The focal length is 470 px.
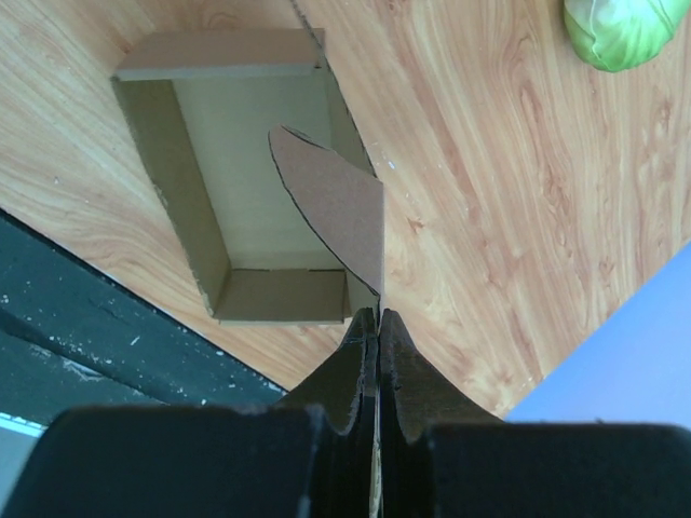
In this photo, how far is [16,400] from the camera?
0.337 metres

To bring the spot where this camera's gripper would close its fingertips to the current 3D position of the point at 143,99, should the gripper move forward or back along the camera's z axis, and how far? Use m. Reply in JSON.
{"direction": "forward", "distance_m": 0.115}

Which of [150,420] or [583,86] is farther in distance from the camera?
[583,86]

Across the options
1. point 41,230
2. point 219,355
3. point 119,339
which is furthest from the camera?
point 219,355

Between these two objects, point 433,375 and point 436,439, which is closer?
point 436,439

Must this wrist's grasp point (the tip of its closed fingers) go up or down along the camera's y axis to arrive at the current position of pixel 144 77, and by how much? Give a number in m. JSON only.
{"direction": "up", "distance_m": 0.107}

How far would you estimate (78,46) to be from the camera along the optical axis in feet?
0.841

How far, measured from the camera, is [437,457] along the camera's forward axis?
0.032 m

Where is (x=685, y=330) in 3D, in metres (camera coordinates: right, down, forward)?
(0.602, 0.127, 0.774)

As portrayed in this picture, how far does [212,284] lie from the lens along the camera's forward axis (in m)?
0.340

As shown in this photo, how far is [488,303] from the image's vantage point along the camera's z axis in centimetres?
57.8

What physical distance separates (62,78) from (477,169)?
33.5 cm

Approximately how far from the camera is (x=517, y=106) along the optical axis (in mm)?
427

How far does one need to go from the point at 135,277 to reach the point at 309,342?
0.178 meters

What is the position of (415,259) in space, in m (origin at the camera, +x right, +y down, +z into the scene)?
(0.071, 0.001, 0.469)

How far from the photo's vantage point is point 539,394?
2.739ft

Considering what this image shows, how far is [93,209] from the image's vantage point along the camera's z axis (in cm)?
30.2

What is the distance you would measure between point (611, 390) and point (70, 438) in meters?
0.918

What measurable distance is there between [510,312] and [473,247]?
164 millimetres

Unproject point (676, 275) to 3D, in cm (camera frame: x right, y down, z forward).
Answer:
(62.8, 3.2, 83.2)

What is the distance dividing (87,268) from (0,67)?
0.410ft

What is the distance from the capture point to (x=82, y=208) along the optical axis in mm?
299

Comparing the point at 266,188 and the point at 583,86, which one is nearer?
the point at 266,188

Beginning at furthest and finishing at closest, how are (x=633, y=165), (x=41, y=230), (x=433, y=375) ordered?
(x=633, y=165) → (x=41, y=230) → (x=433, y=375)

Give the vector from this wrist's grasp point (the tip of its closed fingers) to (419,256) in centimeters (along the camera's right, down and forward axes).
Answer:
(6.5, -2.2, 32.1)

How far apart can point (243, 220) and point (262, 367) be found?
16.4 centimetres

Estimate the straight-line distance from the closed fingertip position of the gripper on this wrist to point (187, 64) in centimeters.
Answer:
16.4
